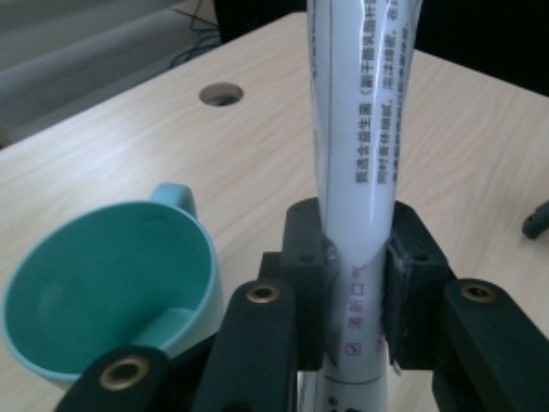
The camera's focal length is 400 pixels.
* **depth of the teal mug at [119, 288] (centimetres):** 24
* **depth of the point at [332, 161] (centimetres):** 8
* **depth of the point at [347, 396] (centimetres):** 9
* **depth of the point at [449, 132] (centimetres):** 40
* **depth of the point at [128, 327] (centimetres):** 25
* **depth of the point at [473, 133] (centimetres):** 40
